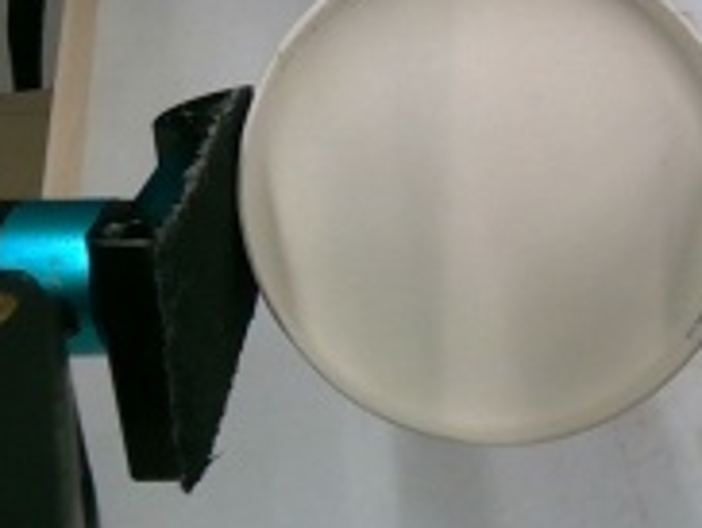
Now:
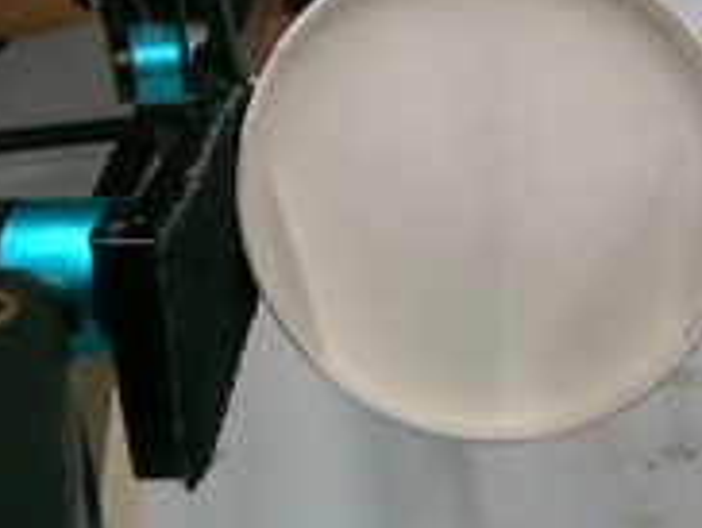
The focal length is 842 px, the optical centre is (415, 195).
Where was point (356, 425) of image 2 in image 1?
hidden
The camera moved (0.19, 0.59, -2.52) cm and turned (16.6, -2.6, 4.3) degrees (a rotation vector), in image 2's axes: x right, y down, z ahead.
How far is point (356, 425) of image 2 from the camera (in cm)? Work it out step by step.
Match in image 1: hidden, so can't triangulate
Depth ≈ 26.8 cm
